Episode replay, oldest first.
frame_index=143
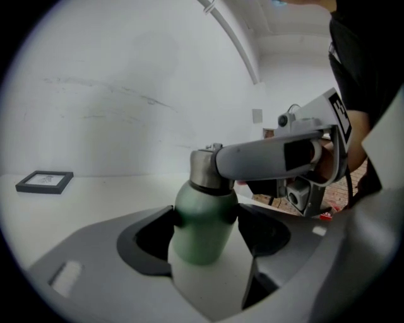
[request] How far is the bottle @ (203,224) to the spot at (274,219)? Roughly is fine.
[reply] Roughly 7 centimetres
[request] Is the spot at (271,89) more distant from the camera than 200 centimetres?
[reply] No
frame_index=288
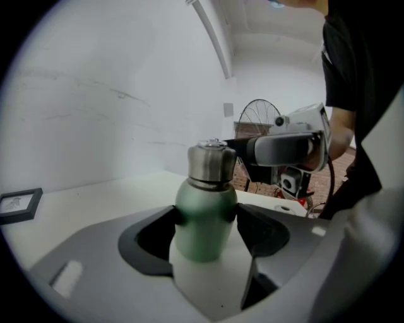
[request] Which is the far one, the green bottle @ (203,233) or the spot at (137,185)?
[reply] The spot at (137,185)
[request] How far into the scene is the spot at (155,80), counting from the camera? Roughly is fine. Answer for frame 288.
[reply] Roughly 30 centimetres
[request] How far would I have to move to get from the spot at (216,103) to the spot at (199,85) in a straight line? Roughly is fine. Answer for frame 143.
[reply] Roughly 17 centimetres
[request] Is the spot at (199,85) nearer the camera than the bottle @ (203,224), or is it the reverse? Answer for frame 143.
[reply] The bottle @ (203,224)
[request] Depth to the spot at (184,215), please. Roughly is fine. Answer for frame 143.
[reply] Roughly 9 centimetres
